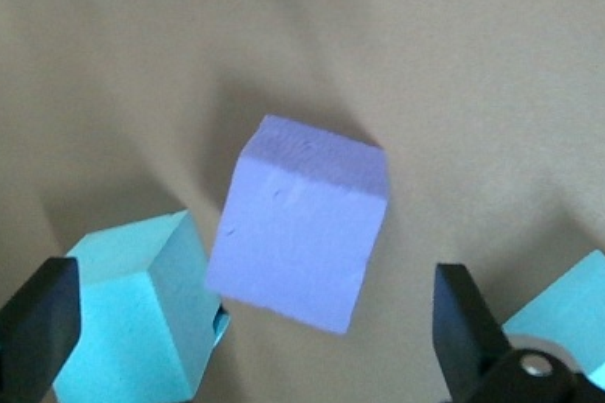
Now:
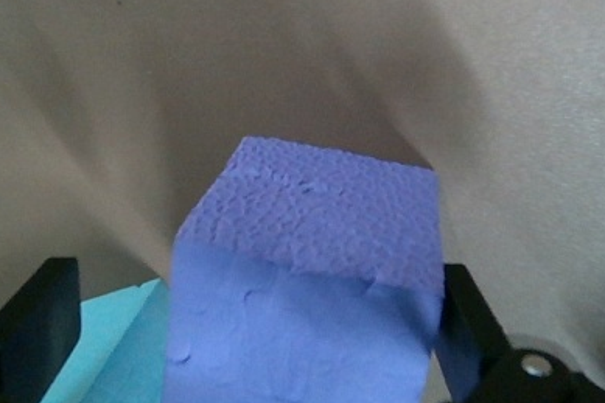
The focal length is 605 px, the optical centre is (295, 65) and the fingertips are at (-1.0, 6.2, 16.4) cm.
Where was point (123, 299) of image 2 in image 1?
[160, 224]
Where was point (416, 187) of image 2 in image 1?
[373, 156]
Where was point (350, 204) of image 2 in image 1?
[335, 157]
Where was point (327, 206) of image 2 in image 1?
[321, 156]
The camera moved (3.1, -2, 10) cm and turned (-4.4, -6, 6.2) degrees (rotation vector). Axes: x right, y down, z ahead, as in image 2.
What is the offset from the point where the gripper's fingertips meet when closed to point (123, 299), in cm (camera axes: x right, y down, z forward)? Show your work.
In image 1: (160, 224)
Lens distortion: small
Without the rotation = (160, 224) rotated by (4.4, 6, -6.2) degrees = (242, 183)
Parallax in x = 242 - 123 = 119 px
Pixels from centre = 242 - 295 = -53 px
Depth = (focal length × move right - pixels from centre × move ahead) / parallax = (605 × 3.1 - (-53) × 10) / 119 = (1875.5 - (-530)) / 119 = 2405.5 / 119 = 20.2 cm
Right of the camera = (x - centre x) × depth / focal length = (123 - 295) × 20.2 / 605 = -5.7 cm
Down from the camera = (y - centre y) × depth / focal length = (299 - 65) × 20.2 / 605 = 7.8 cm
Offset = (right, down, depth) - fingertips = (-5.7, 7.8, 20.2) - (-1.0, 6.2, 16.4) = (-4.7, 1.6, 3.8) cm
Between the fingers? no
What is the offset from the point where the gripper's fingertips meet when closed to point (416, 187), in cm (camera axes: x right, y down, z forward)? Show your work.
In image 1: (373, 156)
Lens distortion: small
Without the rotation = (373, 156) rotated by (4.4, 6, -6.2) degrees = (445, 98)
Parallax in y = 98 - 187 = -89 px
Pixels from centre = 98 - 65 = 33 px
Depth = (focal length × move down - pixels from centre × move ahead) / parallax = (605 × (-2) - 33 × 10) / (-89) = (-1210 - 330) / (-89) = -1540 / (-89) = 17.3 cm
Right of the camera = (x - centre x) × depth / focal length = (416 - 295) × 17.3 / 605 = 3.5 cm
Down from the camera = (y - centre y) × depth / focal length = (187 - 65) × 17.3 / 605 = 3.5 cm
Offset = (right, down, depth) - fingertips = (3.5, 3.5, 17.3) - (-1.0, 6.2, 16.4) = (4.5, -2.7, 0.9) cm
Between the fingers? no
